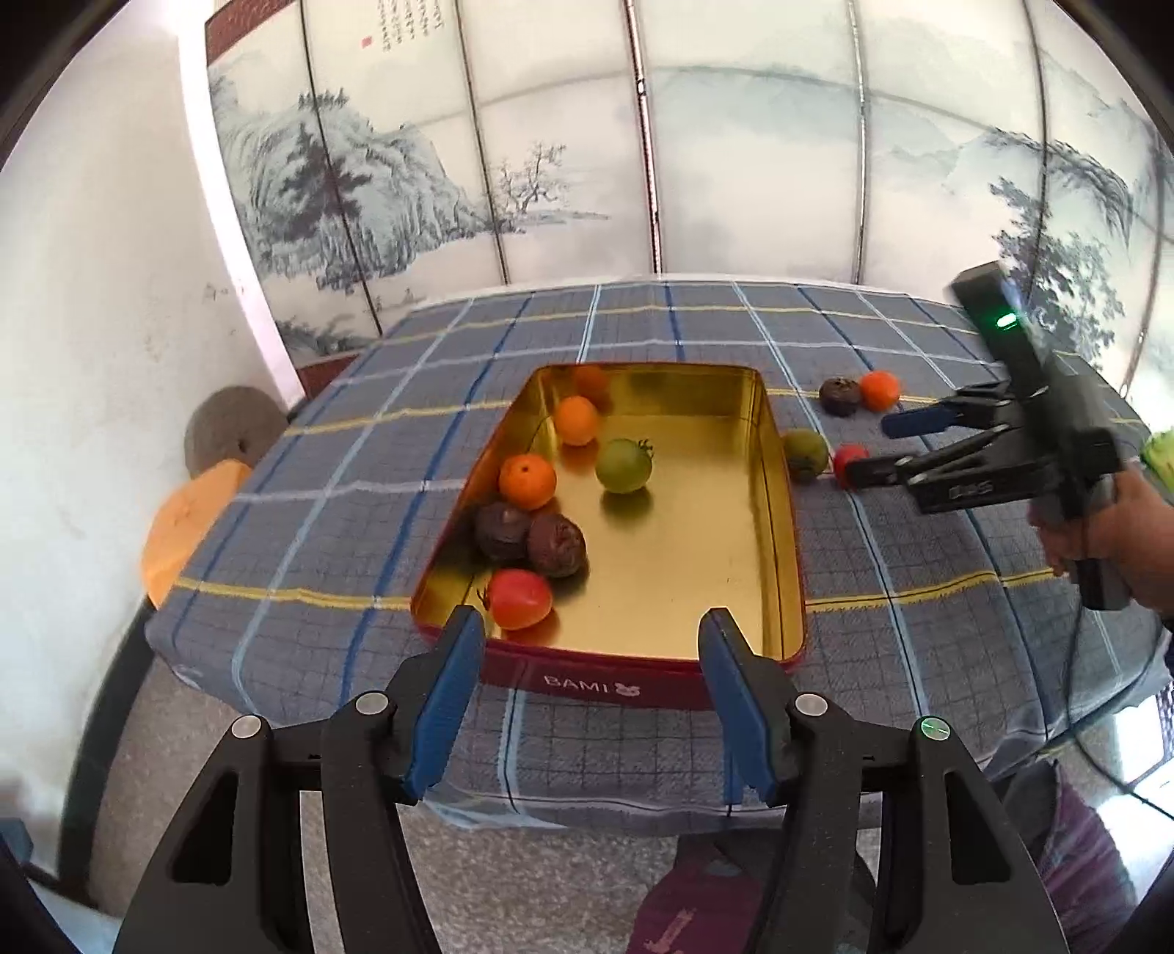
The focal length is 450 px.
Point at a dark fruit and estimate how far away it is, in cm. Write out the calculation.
Position in the image: (556, 548)
Edges: (556, 514), (556, 577)
Apparent size = 577 − 514 = 63 px
Real size ≈ 3.5 cm
Distance = focal length × real size / apparent size = 450 × 3.5 / 63 = 25.0 cm
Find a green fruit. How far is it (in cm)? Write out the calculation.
Position in the image: (625, 461)
Edges: (596, 465), (651, 465)
Apparent size = 651 − 596 = 55 px
Real size ≈ 3.6 cm
Distance = focal length × real size / apparent size = 450 × 3.6 / 55 = 29.5 cm
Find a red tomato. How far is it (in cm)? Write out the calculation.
Position in the image: (515, 597)
Edges: (501, 569), (534, 624)
Apparent size = √((534 − 501)² + (624 − 569)²) = 64 px
Real size ≈ 3.2 cm
Distance = focal length × real size / apparent size = 450 × 3.2 / 64 = 22.5 cm
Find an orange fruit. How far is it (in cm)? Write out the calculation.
Position in the image: (527, 475)
Edges: (498, 482), (555, 482)
Apparent size = 555 − 498 = 57 px
Real size ≈ 3.7 cm
Distance = focal length × real size / apparent size = 450 × 3.7 / 57 = 29.2 cm
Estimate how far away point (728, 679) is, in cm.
8.6
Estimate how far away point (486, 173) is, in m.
0.98
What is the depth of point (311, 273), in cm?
120.7
